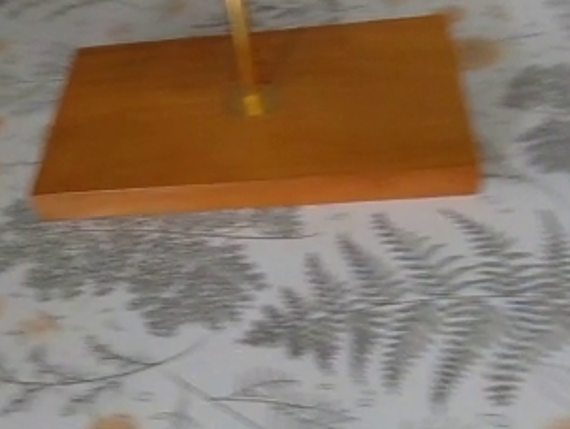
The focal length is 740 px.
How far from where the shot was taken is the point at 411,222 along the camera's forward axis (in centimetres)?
33.3

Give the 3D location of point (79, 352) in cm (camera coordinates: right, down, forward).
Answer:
(-8.7, 5.8, 30.2)

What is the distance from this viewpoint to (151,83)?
15.56 inches

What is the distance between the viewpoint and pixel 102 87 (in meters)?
0.397

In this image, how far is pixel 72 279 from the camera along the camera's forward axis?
0.331 m

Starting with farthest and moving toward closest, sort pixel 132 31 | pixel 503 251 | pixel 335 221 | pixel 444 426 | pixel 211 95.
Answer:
1. pixel 132 31
2. pixel 211 95
3. pixel 335 221
4. pixel 503 251
5. pixel 444 426

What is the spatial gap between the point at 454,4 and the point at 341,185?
0.171 m

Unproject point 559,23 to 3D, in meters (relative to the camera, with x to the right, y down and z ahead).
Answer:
(0.153, -0.106, 0.423)

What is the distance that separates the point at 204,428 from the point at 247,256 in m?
0.085

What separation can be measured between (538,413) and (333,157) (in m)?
0.142

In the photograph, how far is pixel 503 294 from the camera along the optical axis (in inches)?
11.93

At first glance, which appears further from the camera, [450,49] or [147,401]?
[450,49]

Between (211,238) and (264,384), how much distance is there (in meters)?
0.083

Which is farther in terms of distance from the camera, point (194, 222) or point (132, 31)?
point (132, 31)

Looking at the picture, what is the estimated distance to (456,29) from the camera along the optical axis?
42.9 centimetres

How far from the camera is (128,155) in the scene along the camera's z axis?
35.8 centimetres

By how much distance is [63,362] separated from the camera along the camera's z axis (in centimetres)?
30.0

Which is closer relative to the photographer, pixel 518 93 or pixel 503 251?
pixel 503 251

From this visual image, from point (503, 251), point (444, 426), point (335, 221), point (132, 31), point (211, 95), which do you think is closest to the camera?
point (444, 426)

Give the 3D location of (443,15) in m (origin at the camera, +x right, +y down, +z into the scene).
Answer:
(0.085, -0.107, 0.408)

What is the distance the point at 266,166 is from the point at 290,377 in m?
0.104

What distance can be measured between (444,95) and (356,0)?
126 millimetres

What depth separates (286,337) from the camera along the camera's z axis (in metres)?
0.298
